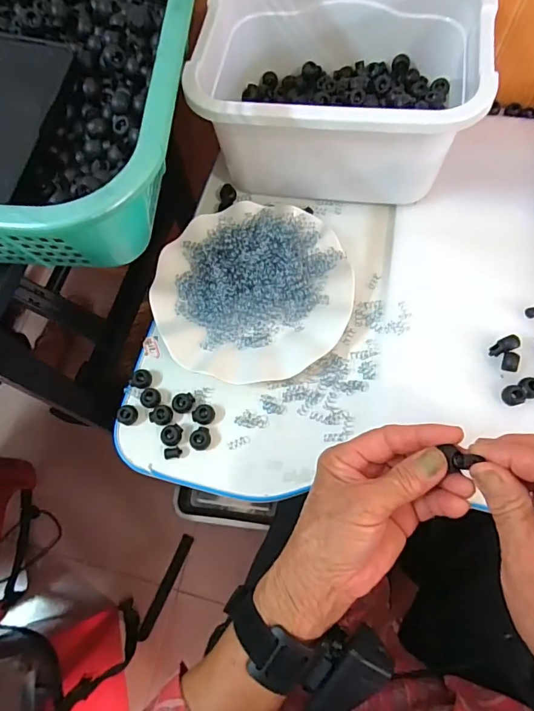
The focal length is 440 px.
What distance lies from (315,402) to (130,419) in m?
0.16

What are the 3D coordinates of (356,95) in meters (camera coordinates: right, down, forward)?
(0.087, -0.254, 0.425)

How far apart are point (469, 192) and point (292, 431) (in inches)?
12.11

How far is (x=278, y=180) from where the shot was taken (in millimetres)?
441

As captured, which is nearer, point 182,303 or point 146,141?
point 146,141

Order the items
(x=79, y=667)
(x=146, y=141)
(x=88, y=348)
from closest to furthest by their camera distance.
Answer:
(x=146, y=141) → (x=88, y=348) → (x=79, y=667)

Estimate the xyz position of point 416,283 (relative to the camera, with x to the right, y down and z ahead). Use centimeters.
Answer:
(14.2, -6.9, 41.5)

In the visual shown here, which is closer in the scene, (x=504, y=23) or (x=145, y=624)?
(x=504, y=23)

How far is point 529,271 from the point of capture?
1.354 ft

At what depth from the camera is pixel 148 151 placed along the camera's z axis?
0.24 meters

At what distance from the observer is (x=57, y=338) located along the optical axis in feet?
1.67

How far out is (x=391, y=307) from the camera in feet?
1.34

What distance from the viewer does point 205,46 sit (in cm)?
38.8

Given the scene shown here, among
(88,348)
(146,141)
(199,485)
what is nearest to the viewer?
(146,141)

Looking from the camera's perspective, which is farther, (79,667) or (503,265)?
(79,667)

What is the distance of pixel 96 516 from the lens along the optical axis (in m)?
1.00

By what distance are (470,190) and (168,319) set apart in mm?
334

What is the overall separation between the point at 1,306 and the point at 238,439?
21.5cm

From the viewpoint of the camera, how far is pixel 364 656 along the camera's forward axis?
28.0 centimetres

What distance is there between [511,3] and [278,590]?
0.55 meters

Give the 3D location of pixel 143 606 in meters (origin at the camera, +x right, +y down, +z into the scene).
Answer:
(-0.261, 0.529, 0.920)

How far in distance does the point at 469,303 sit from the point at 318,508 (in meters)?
0.24

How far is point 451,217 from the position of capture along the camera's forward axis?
1.449 feet
